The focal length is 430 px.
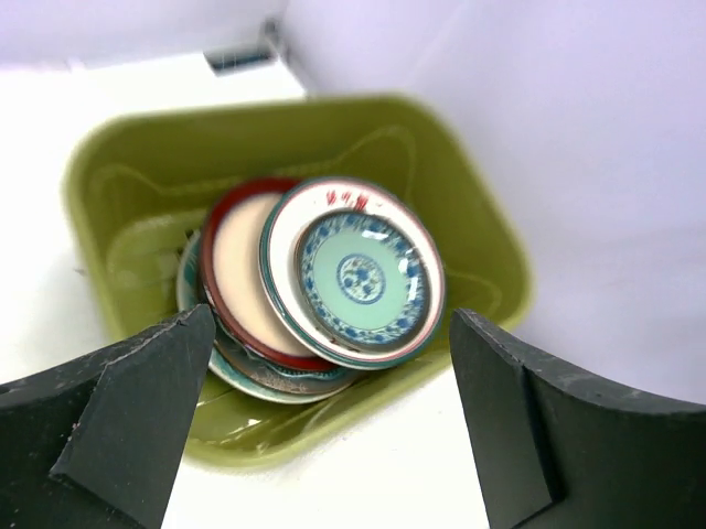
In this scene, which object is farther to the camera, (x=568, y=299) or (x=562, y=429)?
(x=568, y=299)

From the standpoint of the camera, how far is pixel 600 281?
0.527m

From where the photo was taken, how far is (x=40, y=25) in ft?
1.545

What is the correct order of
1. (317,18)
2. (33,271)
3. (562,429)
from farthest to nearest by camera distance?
(317,18), (33,271), (562,429)

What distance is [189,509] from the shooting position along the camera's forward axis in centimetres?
37.4

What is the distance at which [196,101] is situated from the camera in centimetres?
55.1

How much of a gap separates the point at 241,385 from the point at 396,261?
0.198m

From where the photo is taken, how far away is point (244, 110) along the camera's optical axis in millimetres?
371

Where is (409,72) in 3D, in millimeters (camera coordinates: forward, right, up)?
(577, 87, 263)

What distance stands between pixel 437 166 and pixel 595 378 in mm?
441

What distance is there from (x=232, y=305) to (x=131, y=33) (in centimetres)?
42.0

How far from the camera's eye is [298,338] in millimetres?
365

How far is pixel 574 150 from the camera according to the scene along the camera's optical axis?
1.573 feet

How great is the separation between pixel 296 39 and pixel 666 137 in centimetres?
53.7

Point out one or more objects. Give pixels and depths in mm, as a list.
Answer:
- top teal-and-white plate (360, 272): 433 mm

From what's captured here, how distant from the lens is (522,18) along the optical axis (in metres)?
0.456

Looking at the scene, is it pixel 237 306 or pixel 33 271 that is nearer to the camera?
pixel 237 306

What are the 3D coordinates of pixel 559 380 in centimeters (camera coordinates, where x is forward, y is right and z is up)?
(8.2, 4.1, -2.1)
